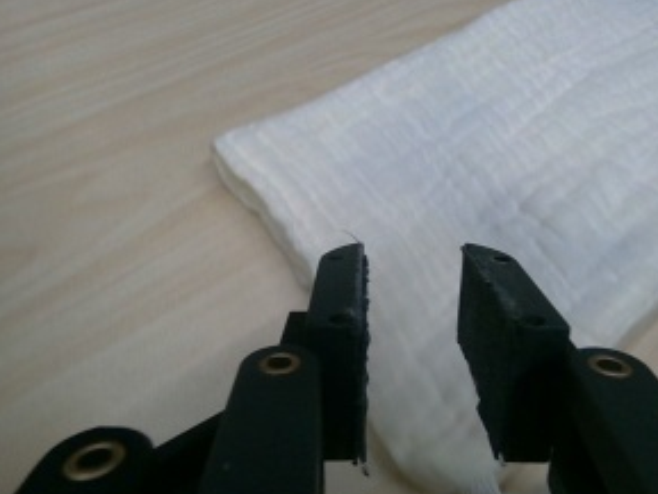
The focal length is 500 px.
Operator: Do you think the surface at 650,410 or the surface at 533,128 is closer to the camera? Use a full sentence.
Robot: From the camera's viewpoint, the closer of the surface at 650,410 and the surface at 533,128 is the surface at 650,410.
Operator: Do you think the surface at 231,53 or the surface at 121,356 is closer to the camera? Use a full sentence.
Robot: From the camera's viewpoint, the closer of the surface at 231,53 and the surface at 121,356 is the surface at 121,356.
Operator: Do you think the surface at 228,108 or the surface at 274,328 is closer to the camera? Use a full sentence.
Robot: From the camera's viewpoint, the closer of the surface at 228,108 and the surface at 274,328 is the surface at 274,328.
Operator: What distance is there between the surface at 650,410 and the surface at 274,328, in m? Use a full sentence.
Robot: The real-world distance between the surface at 650,410 and the surface at 274,328 is approximately 0.118 metres.
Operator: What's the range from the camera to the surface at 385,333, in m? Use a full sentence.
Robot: In camera coordinates, the surface at 385,333 has a depth of 0.157 metres.
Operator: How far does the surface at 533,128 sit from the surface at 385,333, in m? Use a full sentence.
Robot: The distance of the surface at 385,333 from the surface at 533,128 is about 0.113 metres.
